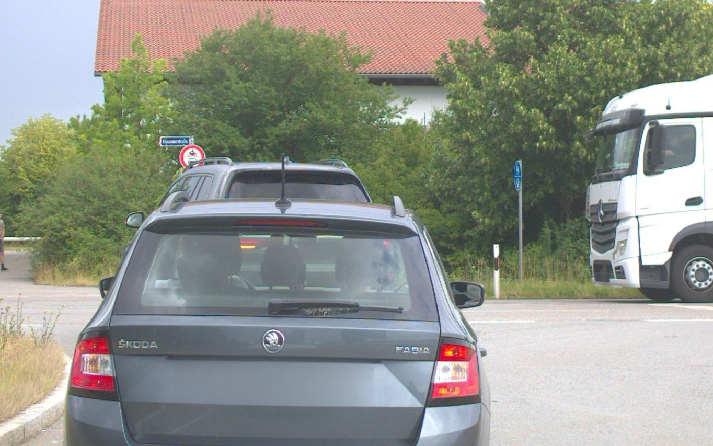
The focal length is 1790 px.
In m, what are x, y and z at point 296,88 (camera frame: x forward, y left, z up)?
(48.28, 1.63, 3.59)

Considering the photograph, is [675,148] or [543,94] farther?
[543,94]

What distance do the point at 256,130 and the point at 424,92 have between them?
38.3 feet

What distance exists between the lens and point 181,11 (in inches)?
2643

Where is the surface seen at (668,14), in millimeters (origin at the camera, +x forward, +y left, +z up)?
(41443, -7206, 4791)

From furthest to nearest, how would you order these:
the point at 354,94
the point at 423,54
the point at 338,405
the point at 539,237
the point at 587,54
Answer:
the point at 423,54 > the point at 354,94 > the point at 539,237 > the point at 587,54 > the point at 338,405

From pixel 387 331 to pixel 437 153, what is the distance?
42.2 metres

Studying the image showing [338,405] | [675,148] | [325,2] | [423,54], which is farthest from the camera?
[325,2]

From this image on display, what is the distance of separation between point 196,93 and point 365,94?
465 centimetres

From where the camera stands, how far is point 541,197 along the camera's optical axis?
41.8m

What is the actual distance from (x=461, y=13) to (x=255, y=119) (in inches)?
869

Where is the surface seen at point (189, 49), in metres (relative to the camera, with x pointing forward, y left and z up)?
(60.09, 5.61, 5.78)

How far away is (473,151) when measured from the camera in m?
44.5

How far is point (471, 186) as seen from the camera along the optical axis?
42593 millimetres

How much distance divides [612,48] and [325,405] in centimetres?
3523

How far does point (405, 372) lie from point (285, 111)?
137 feet

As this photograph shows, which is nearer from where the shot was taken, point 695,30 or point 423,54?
point 695,30

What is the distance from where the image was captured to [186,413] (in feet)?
20.3

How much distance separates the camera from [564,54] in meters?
40.5

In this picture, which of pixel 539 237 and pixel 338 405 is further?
pixel 539 237

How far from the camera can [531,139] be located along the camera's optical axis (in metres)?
41.2

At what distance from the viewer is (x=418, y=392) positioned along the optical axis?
625cm

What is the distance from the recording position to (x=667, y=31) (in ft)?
137
